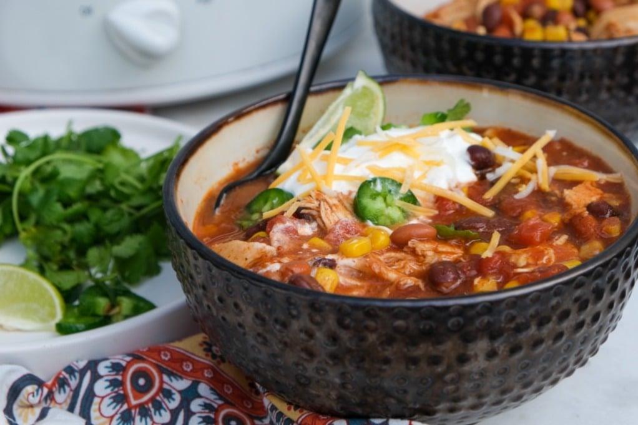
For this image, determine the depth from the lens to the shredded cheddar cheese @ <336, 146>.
39.2cm
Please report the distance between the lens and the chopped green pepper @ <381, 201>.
37.5cm
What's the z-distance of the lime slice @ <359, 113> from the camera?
42.9cm
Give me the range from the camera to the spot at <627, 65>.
46.4cm
